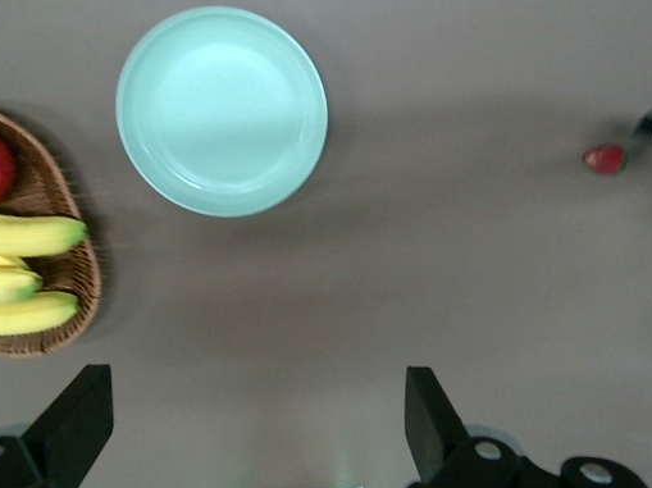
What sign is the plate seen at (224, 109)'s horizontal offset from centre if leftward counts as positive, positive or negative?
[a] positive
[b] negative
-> a
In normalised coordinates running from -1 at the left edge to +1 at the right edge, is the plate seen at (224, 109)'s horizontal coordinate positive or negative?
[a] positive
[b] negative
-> b
